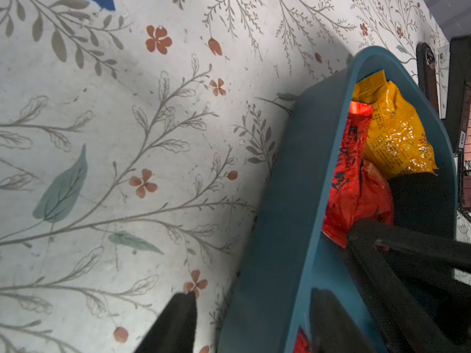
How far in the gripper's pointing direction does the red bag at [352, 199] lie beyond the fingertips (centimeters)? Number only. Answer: 8.3
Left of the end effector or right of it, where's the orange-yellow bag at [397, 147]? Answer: right
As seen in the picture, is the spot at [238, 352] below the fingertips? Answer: yes
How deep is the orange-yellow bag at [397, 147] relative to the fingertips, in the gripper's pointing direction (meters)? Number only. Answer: 0.137
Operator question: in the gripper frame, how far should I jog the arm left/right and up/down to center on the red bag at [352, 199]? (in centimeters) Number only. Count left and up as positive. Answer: (-6.5, -2.2)
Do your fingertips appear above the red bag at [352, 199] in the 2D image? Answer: no
